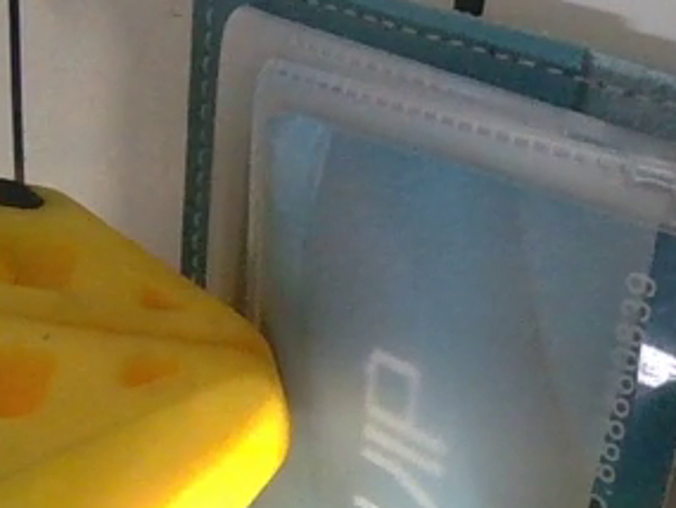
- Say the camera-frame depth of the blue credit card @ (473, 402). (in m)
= 0.09
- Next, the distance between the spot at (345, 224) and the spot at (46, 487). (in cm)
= 4
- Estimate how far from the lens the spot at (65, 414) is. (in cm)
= 9
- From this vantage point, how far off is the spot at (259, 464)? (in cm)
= 11
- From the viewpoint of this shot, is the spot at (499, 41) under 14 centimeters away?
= Yes.
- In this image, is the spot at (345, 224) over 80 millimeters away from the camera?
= Yes.
